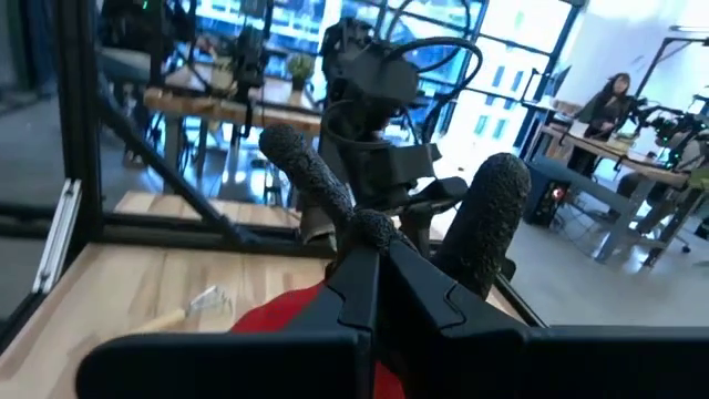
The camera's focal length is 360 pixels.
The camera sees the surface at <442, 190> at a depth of 0.38 m.
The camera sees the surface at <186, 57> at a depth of 1.82 m.
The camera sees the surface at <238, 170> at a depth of 2.63 m.
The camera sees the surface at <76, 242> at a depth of 0.54 m.
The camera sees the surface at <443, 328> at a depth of 0.06 m.
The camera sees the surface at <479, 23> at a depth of 4.36 m.
